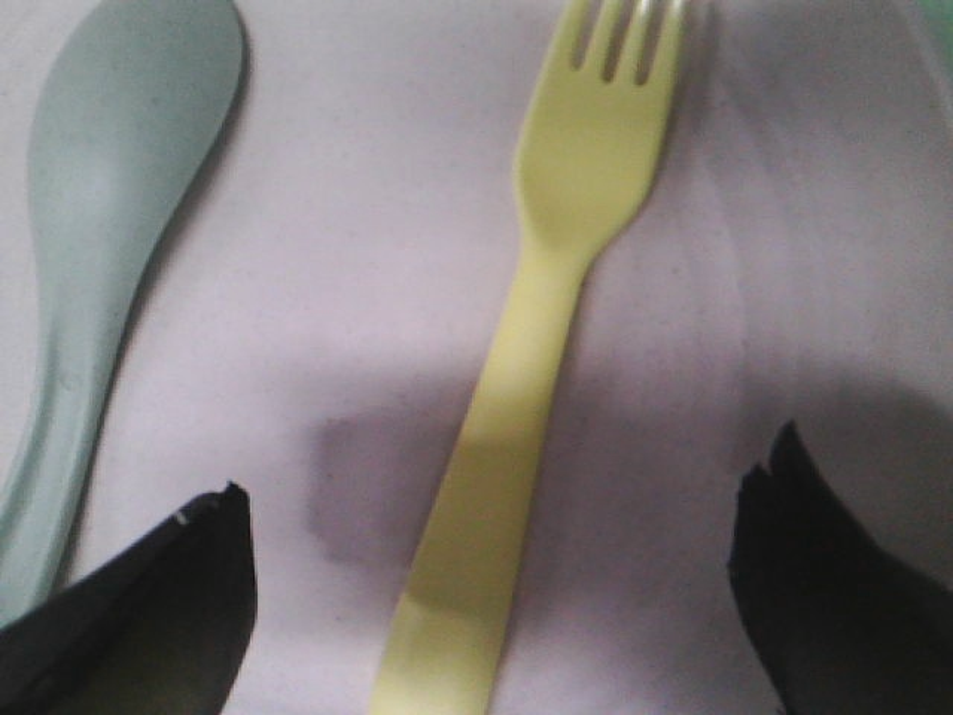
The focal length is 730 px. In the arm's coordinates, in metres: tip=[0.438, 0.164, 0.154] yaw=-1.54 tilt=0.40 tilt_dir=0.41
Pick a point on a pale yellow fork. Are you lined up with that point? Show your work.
Pale yellow fork: at (593, 130)
Going straight down, the gripper lands at: (504, 516)
Gap right in the picture: about 0.017 m
Gap up in the picture: about 0.069 m
Picture right, in the arm's axes = (cos(yaw), sin(yaw)) = (cos(-1.54), sin(-1.54)) = (0.031, -1.000)
Picture up, in the arm's axes = (-sin(yaw), cos(yaw)) = (1.000, 0.031)
Move = gap right * picture right + gap up * picture up = 0.017 * (0.031, -1.000) + 0.069 * (1.000, 0.031) = (0.070, -0.015) m
Target = tip + move = (0.438, 0.164) + (0.070, -0.015) = (0.508, 0.149) m
Distance to move = sqrt(0.070^2 + (-0.015)^2) = 0.072 m
Lined up (within 0.02 m)? 0.072 >= 0.02, so no
